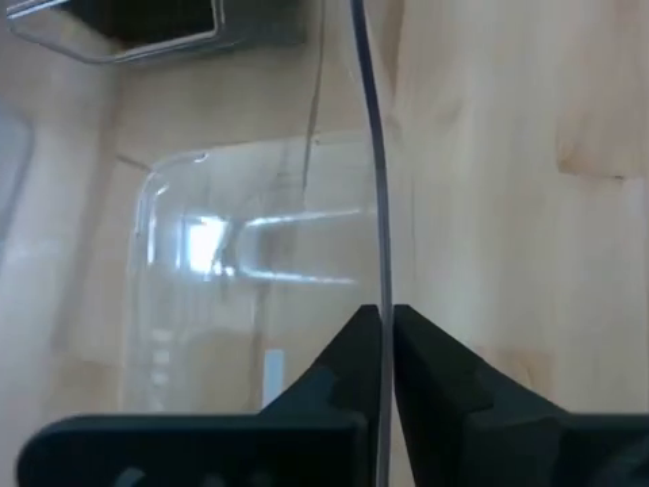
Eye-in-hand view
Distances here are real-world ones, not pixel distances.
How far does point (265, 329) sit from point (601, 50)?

~27.1 centimetres

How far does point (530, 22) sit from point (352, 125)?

~13.7 centimetres

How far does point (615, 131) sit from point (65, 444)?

~30.9 centimetres

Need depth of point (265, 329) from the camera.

~25.2 centimetres

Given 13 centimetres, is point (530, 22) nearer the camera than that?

no

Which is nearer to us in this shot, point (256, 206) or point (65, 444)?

point (65, 444)

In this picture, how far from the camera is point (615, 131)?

~25.7 centimetres

